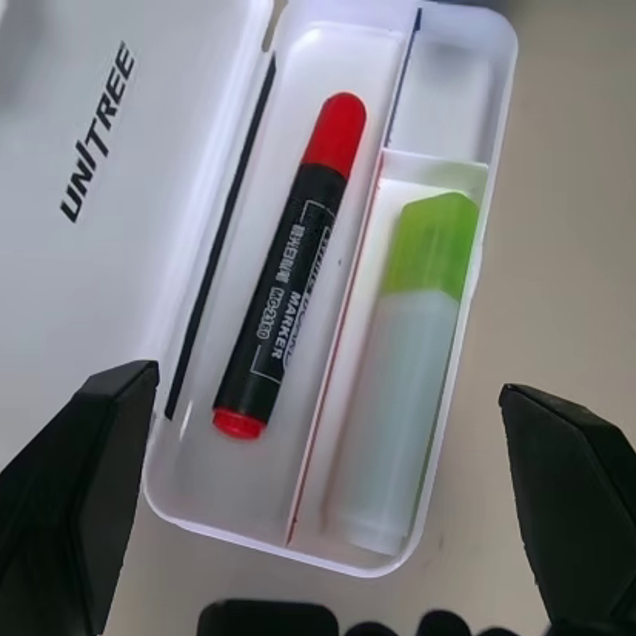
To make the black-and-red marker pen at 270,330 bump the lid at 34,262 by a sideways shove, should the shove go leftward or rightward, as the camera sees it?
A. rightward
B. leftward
B
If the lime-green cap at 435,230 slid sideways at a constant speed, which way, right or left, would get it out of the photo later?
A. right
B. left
B
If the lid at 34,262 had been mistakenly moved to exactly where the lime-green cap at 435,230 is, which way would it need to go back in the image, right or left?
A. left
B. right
A
